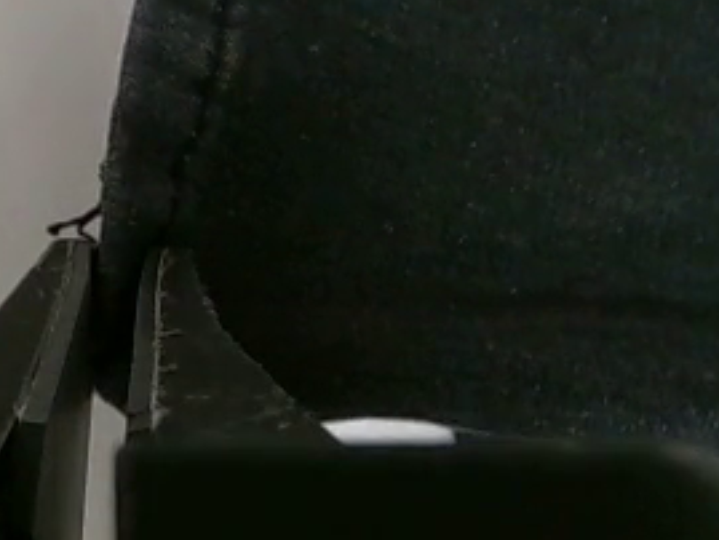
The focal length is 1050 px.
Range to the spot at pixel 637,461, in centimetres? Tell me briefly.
The spot at pixel 637,461 lies at roughly 3.7 cm from the camera.
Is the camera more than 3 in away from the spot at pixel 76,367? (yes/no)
yes
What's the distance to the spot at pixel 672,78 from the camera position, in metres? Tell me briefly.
The distance from the camera to the spot at pixel 672,78 is 0.173 m.
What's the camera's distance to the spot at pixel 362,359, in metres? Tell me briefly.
The spot at pixel 362,359 has a depth from the camera of 0.157 m.
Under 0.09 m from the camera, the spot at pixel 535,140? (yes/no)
no
